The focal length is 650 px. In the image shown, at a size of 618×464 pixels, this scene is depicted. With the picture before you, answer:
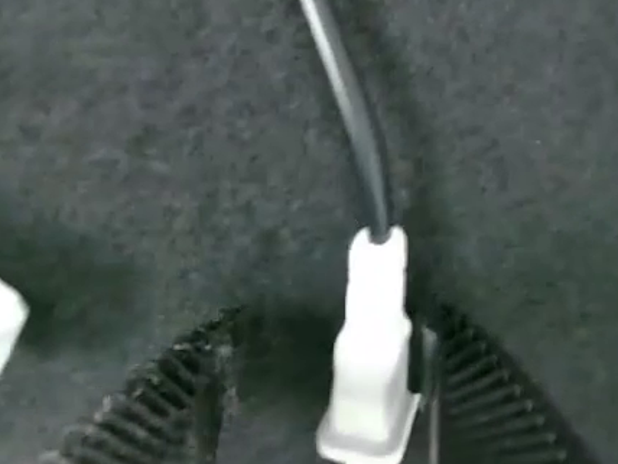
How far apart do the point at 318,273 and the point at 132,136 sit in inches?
1.49

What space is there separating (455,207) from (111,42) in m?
0.058

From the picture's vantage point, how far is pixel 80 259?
4.37 inches

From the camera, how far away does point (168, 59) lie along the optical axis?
97 millimetres

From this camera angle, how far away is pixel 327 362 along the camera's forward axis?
12.0cm

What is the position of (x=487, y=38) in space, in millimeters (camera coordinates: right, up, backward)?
(26, 28, -95)

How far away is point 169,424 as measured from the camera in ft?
0.321

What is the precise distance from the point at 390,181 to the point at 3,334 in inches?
2.48

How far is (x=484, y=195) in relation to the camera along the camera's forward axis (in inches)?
4.15

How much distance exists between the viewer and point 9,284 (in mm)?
113

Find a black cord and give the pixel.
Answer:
[332,77]

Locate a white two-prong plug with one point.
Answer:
(368, 366)

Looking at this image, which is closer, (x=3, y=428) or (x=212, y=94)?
(x=212, y=94)

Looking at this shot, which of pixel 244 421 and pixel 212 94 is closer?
pixel 212 94

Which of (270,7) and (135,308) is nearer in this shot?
(270,7)

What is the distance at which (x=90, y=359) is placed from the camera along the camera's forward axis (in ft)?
0.393

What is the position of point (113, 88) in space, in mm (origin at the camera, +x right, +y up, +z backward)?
(-29, 21, -99)

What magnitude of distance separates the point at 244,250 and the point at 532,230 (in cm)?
4.7

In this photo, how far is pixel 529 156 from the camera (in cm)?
10.3
